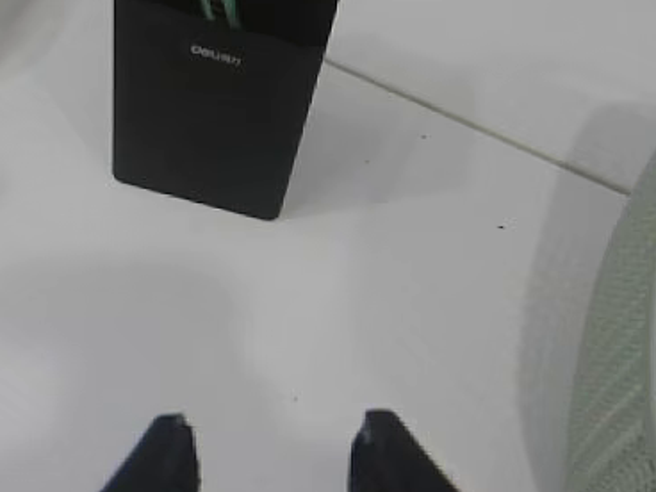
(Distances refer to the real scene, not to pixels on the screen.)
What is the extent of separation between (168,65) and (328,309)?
4.58 inches

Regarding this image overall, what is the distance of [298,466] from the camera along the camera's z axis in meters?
0.316

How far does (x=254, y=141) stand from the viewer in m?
0.334

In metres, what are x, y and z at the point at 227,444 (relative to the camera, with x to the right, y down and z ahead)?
(-0.037, 0.072, 0.315)

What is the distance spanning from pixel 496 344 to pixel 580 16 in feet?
0.725

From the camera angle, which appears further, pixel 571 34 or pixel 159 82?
pixel 571 34

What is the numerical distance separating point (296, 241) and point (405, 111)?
9.7cm

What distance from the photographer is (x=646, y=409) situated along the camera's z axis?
25.2cm

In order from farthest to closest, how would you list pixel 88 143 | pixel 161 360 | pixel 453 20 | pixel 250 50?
pixel 453 20 → pixel 88 143 → pixel 161 360 → pixel 250 50

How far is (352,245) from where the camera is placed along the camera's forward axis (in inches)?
14.81

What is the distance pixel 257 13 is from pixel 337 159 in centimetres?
7.4

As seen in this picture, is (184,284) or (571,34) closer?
(184,284)

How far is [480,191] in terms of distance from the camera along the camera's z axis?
16.03 inches

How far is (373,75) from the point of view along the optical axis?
43.8 cm

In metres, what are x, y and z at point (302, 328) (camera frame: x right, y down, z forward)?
(-0.010, 0.033, 0.348)

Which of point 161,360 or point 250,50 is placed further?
point 161,360

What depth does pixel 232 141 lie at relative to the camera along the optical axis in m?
0.336

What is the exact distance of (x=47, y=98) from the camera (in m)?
0.389

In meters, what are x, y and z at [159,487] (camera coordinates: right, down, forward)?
(-0.018, 0.026, 0.093)

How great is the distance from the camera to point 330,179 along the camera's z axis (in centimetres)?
39.4

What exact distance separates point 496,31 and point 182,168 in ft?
0.677

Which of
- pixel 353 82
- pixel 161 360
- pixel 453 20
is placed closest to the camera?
pixel 161 360

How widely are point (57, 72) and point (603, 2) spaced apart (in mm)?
301
